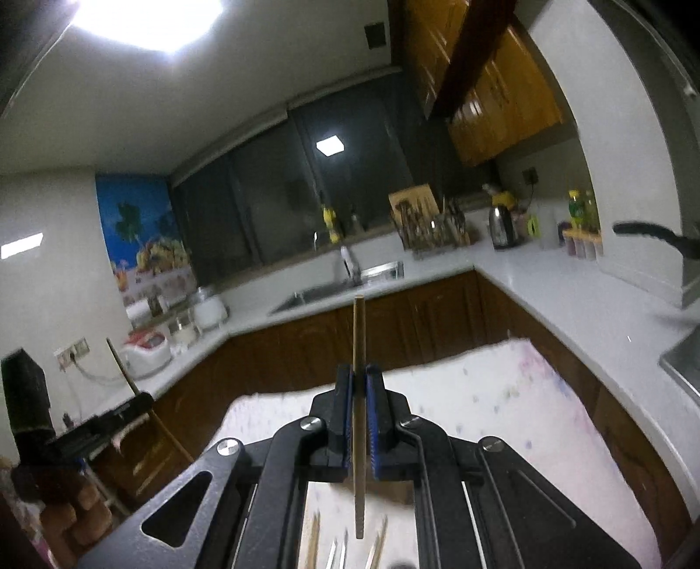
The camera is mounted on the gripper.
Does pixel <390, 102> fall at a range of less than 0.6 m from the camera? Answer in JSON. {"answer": false}
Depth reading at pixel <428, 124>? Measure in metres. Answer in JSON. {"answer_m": 1.50}
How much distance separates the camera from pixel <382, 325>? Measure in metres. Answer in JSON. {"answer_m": 1.26}
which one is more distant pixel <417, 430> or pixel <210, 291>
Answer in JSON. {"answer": "pixel <210, 291>"}
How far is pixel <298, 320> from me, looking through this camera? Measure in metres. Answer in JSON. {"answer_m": 1.33}
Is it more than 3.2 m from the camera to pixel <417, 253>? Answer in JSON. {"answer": false}
